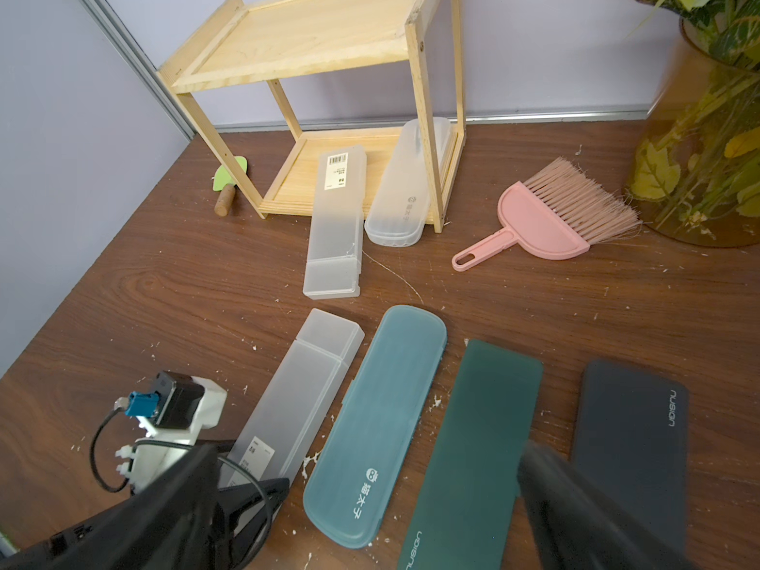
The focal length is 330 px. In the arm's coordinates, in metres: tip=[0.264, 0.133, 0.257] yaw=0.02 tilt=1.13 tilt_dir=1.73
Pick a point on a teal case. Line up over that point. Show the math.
Teal case: pixel (348, 490)
Where the gripper would land: (439, 517)
Gap right in the image ≈ -0.079 m
Gap up in the image ≈ 0.021 m
Image right, in the arm's axes = (cos(yaw), sin(yaw)) = (cos(0.02), sin(0.02)) = (1.000, 0.020)
Image up, in the arm's axes = (-sin(yaw), cos(yaw)) = (-0.020, 1.000)
Move = gap right × image right + gap up × image up = -0.079 × (1.000, 0.020) + 0.021 × (-0.020, 1.000) = (-0.079, 0.019) m
New position = tip + move = (0.264, 0.133) + (-0.079, 0.019) = (0.185, 0.152) m
Length of the move = √((-0.079)² + 0.019²) = 0.081 m
Already lined up (within 0.02 m)? 0.081 ≥ 0.02, so no
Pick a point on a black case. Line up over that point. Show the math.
Black case: pixel (630, 433)
Where the gripper would land: (439, 517)
Gap right in the image ≈ 0.156 m
Gap up in the image ≈ 0.049 m
Image right, in the arm's axes = (cos(yaw), sin(yaw)) = (cos(0.02), sin(0.02)) = (1.000, 0.020)
Image up, in the arm's axes = (-sin(yaw), cos(yaw)) = (-0.020, 1.000)
Move = gap right × image right + gap up × image up = 0.156 × (1.000, 0.020) + 0.049 × (-0.020, 1.000) = (0.155, 0.052) m
New position = tip + move = (0.264, 0.133) + (0.155, 0.052) = (0.419, 0.185) m
Length of the move = √(0.155² + 0.052²) = 0.163 m
Already lined up (within 0.02 m)? 0.163 ≥ 0.02, so no
